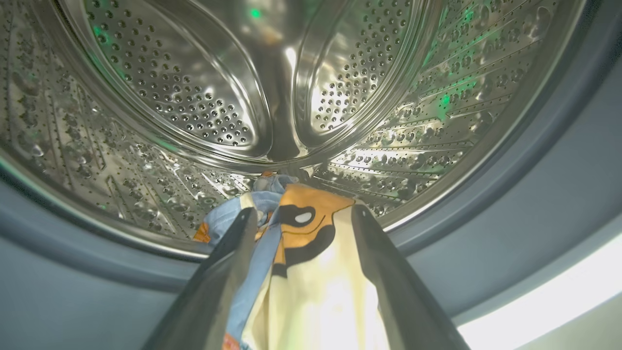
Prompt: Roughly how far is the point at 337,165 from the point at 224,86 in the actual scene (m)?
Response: That's roughly 0.216 metres.

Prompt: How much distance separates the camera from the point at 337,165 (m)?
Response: 0.416 metres or so.

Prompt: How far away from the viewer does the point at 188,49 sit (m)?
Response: Roughly 0.324 metres from the viewpoint.

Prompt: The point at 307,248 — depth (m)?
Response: That's 0.168 metres.

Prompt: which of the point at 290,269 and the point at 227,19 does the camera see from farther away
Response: The farther one is the point at 227,19.

